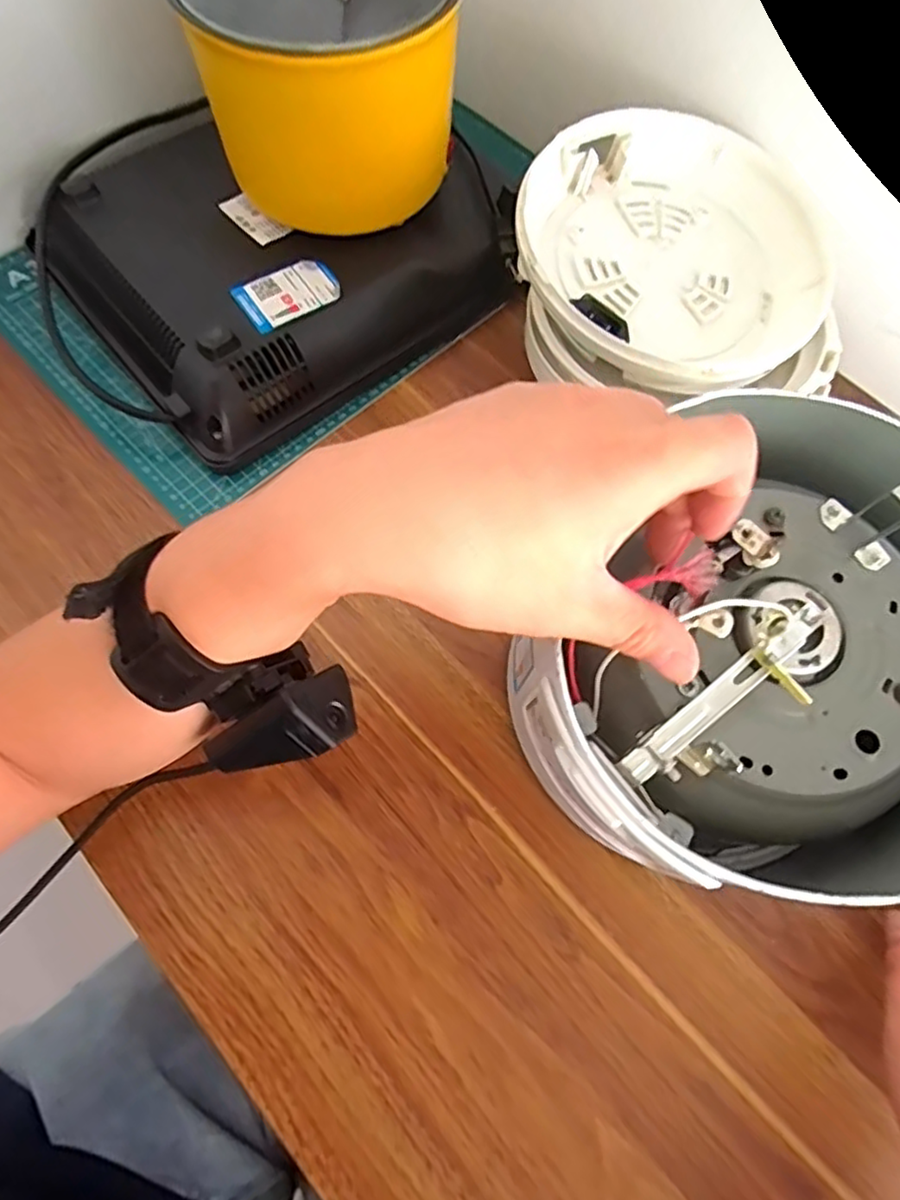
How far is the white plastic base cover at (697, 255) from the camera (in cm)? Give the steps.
Opposite edges: (518, 255), (831, 255)
Actual span ≈ 20.8 cm
Span in the image = 831 − 518 = 313 px
Focal length ≈ 650 px
Distance = focal length × actual span / span in the image = 650 × 20.8 / 313 = 43.2 cm
